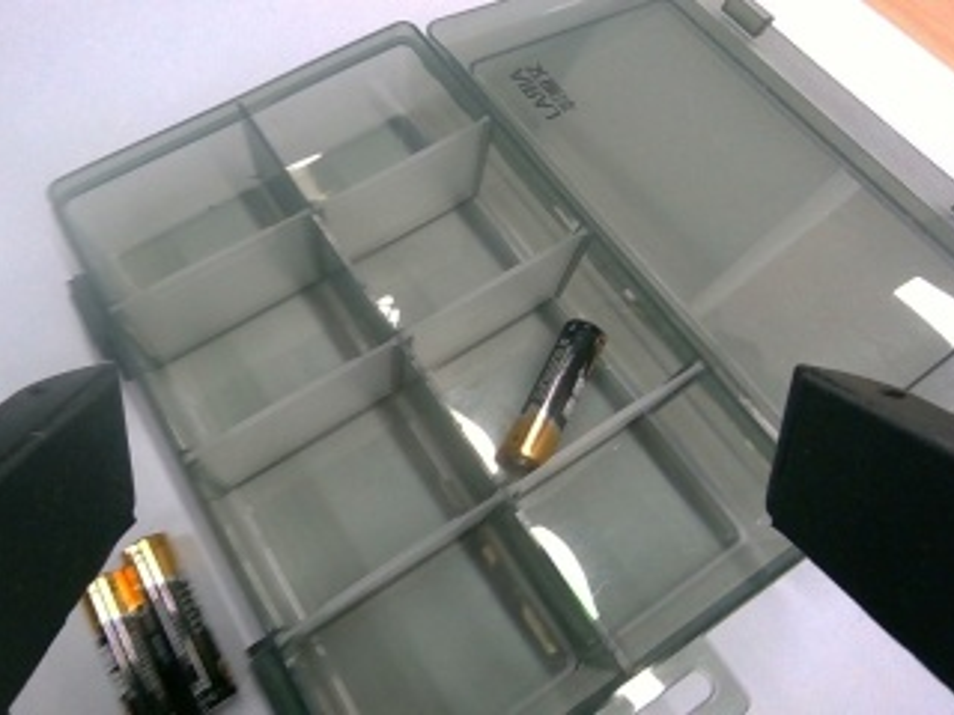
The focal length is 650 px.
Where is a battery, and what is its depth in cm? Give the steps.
Position in the image: (529, 442)
Edges: (516, 470), (592, 325)
Size in the image = √((592 - 516)² + (470 - 325)²) = 164 px
True size ≈ 5.1 cm
Depth = focal length × true size / size in the image = 650 × 5.1 / 164 = 20.2 cm
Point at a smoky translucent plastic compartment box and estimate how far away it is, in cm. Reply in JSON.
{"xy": [582, 99], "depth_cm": 24.9}
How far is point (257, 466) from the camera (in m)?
0.19
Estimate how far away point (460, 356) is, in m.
0.21
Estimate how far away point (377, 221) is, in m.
0.21
